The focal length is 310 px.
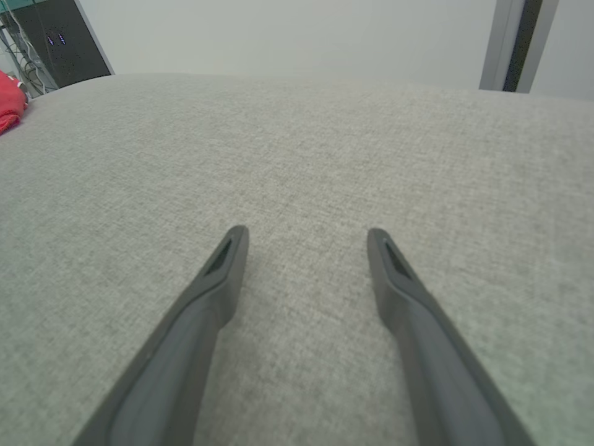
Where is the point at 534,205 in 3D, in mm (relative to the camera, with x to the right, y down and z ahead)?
(90, -6, 109)

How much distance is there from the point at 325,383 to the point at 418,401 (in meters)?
0.02

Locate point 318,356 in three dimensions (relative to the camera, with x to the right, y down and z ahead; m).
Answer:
(0.006, 0.036, 0.082)

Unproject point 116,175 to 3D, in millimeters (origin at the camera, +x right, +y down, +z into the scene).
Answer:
(-101, -27, 175)

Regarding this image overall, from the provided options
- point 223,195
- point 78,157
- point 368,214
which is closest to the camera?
point 368,214

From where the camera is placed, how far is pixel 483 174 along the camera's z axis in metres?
0.13

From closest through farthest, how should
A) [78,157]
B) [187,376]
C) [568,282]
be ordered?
[187,376] < [568,282] < [78,157]

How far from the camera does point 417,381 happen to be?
0.07m

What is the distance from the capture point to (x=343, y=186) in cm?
13.4

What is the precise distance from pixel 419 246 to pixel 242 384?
7.0cm

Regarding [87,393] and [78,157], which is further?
[78,157]

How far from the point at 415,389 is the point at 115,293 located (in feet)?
0.33

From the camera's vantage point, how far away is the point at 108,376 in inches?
3.45

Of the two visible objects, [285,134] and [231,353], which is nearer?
[231,353]

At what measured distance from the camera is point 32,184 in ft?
0.60

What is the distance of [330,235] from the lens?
114 mm

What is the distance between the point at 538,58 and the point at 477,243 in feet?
1.55

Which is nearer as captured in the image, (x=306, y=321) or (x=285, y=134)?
(x=306, y=321)

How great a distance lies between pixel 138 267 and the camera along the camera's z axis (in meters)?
0.12

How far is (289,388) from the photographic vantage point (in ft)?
0.25

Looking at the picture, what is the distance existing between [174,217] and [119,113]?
18.1 cm

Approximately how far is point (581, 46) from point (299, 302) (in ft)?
1.73

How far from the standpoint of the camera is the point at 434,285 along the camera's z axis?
0.301 feet
